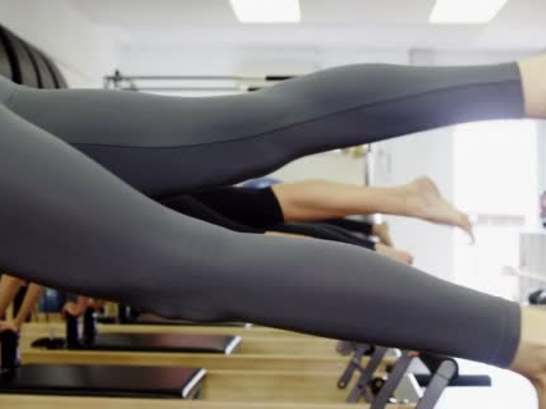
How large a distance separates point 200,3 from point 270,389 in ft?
13.7

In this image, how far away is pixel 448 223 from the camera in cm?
213

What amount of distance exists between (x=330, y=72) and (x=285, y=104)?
0.08 m

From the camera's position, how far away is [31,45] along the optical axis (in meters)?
4.63

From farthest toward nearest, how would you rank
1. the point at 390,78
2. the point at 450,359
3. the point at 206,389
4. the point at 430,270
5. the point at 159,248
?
the point at 430,270
the point at 206,389
the point at 450,359
the point at 390,78
the point at 159,248

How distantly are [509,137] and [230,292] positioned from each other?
289 inches

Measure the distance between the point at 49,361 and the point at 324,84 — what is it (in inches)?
66.3

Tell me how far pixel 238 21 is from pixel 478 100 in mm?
5464

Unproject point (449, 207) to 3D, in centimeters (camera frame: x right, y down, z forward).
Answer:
(50, 1, 217)

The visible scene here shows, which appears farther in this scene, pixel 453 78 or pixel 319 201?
pixel 319 201

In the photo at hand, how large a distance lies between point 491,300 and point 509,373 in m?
3.24

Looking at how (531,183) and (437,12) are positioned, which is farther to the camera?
(531,183)

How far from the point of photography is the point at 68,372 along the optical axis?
2035 millimetres

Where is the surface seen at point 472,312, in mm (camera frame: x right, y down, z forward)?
(201, 109, 763)

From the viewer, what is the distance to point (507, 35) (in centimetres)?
657

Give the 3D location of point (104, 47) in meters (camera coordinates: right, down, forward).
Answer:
(-1.48, -1.38, 6.81)

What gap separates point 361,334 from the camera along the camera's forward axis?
0.76 meters

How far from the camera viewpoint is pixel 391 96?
1.00 metres

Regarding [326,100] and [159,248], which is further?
[326,100]

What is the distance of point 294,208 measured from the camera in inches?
89.2

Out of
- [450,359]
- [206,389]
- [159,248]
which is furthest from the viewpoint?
[206,389]

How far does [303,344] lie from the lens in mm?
2851

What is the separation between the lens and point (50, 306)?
4.12 m
